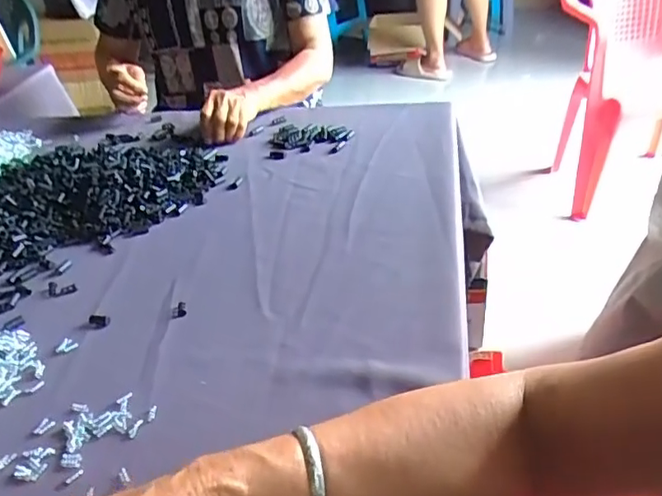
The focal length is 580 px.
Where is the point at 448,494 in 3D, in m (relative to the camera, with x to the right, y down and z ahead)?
(0.070, 0.148, 0.339)

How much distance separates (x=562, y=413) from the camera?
32.7cm

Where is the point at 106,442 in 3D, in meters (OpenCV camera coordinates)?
(-0.171, 0.148, 0.433)

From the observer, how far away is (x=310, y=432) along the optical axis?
13.43 inches

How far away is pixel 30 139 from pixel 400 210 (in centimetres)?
65.8

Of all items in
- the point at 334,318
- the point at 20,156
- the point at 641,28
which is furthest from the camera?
the point at 641,28

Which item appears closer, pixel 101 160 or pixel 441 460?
pixel 441 460

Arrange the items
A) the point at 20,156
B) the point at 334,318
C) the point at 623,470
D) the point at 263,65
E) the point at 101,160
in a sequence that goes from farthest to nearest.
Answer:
the point at 263,65 > the point at 20,156 > the point at 101,160 > the point at 334,318 > the point at 623,470

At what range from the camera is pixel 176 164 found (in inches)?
30.68

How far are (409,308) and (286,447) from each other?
222 mm

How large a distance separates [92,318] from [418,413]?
0.348 metres

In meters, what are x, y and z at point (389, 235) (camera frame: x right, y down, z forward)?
(0.064, -0.013, 0.630)

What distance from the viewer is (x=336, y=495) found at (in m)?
0.332

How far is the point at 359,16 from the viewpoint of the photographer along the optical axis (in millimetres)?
2707

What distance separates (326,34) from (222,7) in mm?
179

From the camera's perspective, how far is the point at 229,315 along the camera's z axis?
1.792 ft

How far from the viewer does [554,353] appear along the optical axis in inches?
45.47

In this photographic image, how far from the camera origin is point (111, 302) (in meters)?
0.570

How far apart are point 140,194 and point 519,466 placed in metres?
0.558

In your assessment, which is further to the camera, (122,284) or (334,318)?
(122,284)

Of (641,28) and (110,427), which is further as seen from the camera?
(641,28)

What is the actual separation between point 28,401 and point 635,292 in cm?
96.2

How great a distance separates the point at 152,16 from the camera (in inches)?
41.18
